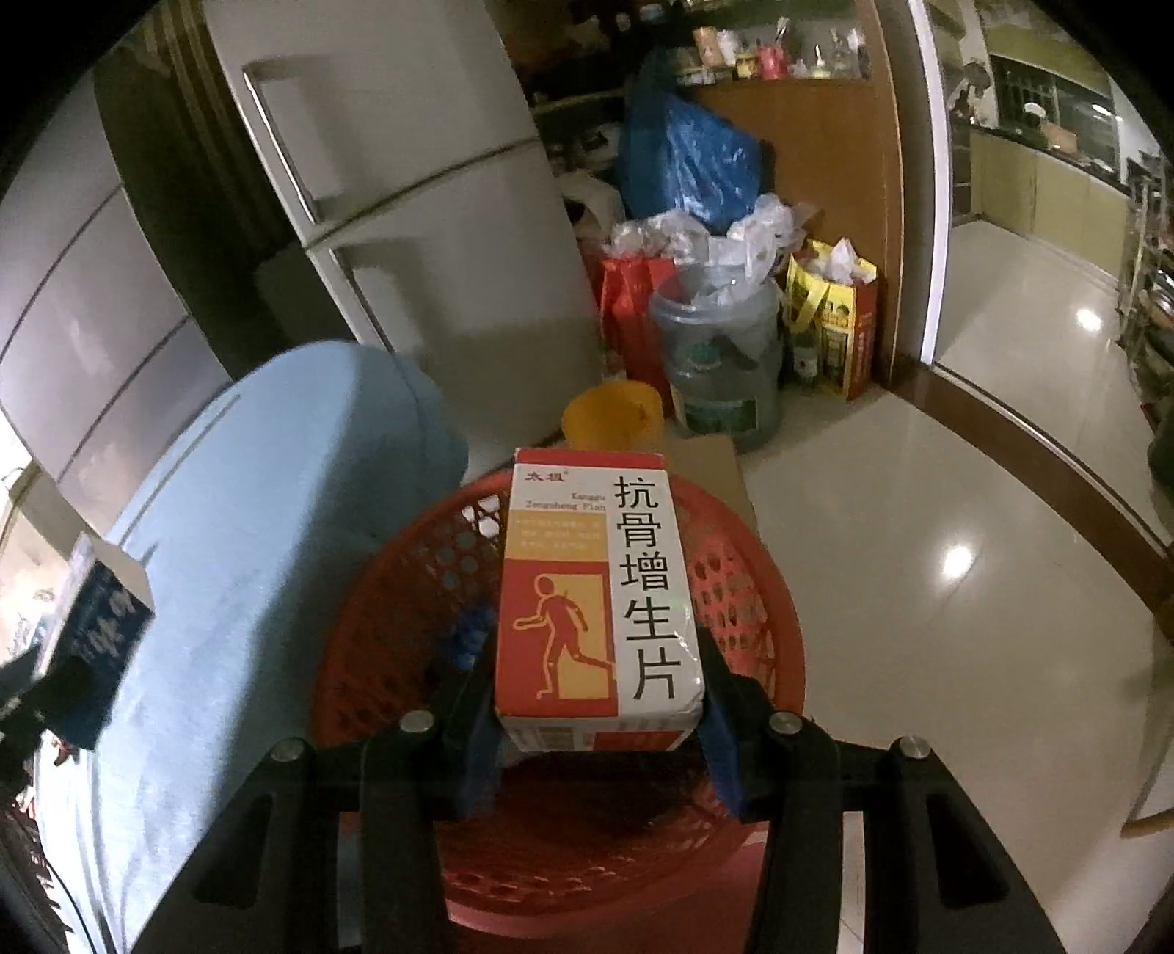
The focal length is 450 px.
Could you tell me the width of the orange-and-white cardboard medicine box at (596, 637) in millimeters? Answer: 46
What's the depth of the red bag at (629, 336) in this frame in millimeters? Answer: 981
